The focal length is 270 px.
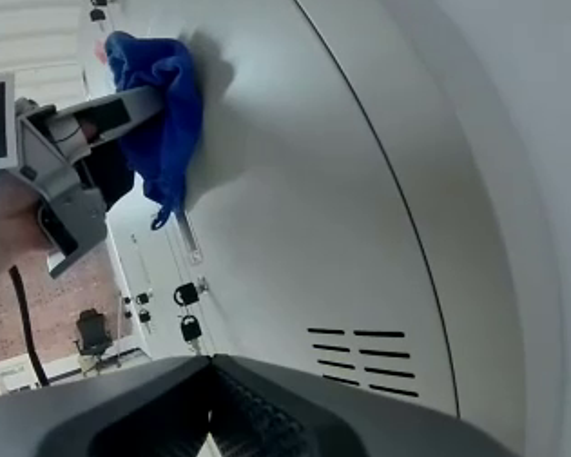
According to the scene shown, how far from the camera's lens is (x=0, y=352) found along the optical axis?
8.379ft

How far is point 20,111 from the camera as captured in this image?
0.11 meters

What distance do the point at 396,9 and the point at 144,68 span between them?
0.18 meters

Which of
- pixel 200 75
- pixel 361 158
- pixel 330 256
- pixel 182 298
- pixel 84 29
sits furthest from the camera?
pixel 84 29

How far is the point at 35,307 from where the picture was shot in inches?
122.75

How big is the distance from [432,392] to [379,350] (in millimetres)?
32

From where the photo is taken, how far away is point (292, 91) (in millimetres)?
132

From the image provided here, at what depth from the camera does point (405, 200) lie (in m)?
0.11

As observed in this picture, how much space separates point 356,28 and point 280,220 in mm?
106

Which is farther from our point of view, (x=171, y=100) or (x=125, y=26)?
(x=125, y=26)

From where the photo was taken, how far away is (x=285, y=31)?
12.2cm

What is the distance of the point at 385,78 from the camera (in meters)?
0.10

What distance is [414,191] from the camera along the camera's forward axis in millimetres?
105

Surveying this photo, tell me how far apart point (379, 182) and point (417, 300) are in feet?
0.17

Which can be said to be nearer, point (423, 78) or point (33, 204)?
point (423, 78)

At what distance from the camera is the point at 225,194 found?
20.2 cm

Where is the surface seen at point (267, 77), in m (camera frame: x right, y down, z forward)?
(-0.007, -0.083, 0.140)

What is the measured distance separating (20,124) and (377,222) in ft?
0.69

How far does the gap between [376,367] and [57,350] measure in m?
5.16

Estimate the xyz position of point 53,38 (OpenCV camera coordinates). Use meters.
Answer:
(-1.430, -1.280, 1.143)

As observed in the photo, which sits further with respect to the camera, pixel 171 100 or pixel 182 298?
pixel 182 298

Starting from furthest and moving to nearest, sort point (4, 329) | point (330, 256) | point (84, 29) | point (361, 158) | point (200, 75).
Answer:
point (4, 329), point (84, 29), point (200, 75), point (330, 256), point (361, 158)

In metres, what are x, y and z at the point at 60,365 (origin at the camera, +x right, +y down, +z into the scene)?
(-3.439, 2.283, 3.141)
